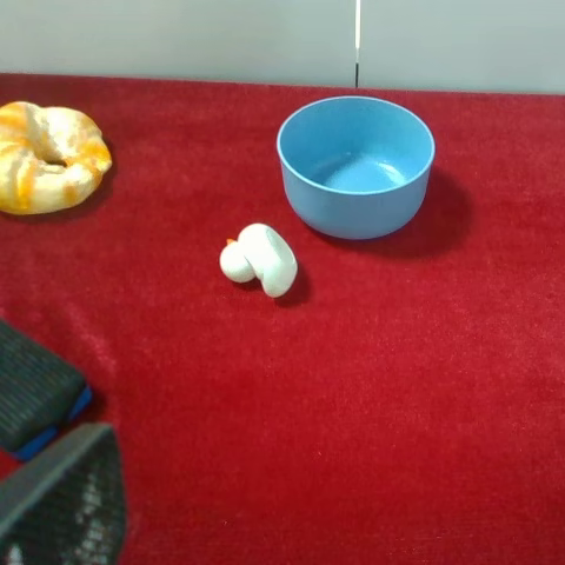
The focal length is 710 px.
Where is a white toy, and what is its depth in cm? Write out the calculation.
Position in the image: (260, 256)
Edges: (227, 241), (295, 276)
Apparent span = √((295 − 227)² + (276 − 241)²) = 76 px
Actual span ≈ 5.5 cm
Depth = focal length × actual span ÷ apparent span = 710 × 5.5 ÷ 76 = 51.4 cm
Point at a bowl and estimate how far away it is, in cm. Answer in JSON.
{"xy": [357, 153], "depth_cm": 58.7}
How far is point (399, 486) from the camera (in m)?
0.40
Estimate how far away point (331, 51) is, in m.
0.66
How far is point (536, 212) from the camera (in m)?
0.56
